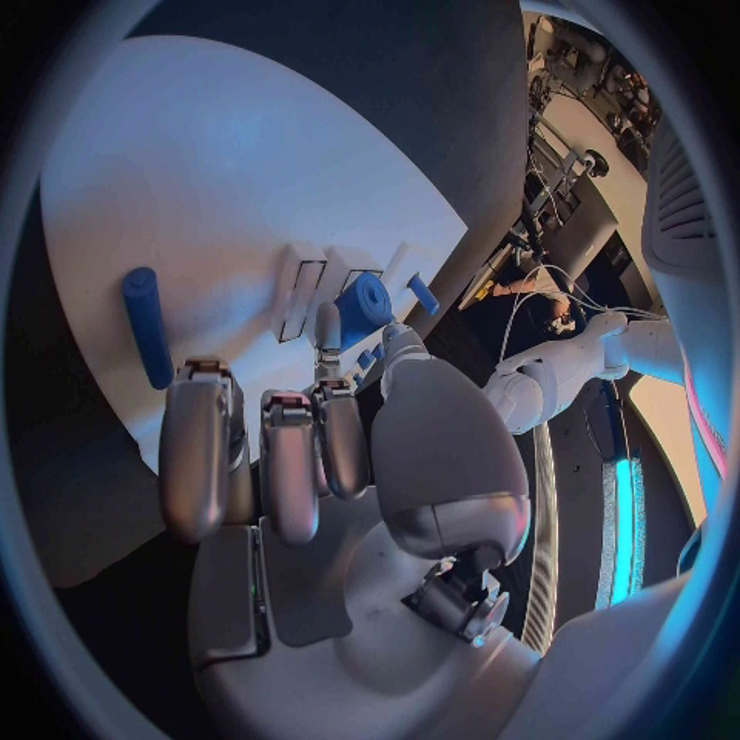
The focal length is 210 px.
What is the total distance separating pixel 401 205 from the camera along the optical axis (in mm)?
139

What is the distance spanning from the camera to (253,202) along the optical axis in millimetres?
71

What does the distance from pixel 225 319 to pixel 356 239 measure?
96 millimetres

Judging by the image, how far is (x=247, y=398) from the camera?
6.89 inches

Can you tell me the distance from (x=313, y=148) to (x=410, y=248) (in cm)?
13.9

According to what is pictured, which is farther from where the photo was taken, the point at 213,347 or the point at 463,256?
the point at 463,256

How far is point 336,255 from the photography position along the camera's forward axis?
4.77 inches

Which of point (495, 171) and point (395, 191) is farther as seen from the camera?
point (495, 171)

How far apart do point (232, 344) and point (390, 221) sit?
135mm

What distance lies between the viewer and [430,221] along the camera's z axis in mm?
183

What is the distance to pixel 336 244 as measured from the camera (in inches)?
4.97

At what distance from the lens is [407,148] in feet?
0.336

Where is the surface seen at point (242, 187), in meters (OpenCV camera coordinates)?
(-0.049, -0.059, 0.063)

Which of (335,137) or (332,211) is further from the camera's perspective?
(332,211)

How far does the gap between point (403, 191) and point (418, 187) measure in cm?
1.8

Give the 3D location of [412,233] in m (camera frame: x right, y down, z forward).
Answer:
(0.046, -0.103, 0.177)

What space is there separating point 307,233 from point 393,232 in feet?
0.275

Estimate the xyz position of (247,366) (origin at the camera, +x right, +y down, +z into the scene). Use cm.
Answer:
(-9.0, -0.2, 14.5)

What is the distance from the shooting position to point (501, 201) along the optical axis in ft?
0.945

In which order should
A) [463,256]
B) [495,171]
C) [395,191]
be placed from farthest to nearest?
[463,256] > [495,171] > [395,191]

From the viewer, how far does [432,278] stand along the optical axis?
310 mm

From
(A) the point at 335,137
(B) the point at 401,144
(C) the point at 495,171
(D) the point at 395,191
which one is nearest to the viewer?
(A) the point at 335,137

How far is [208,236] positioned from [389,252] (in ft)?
0.477
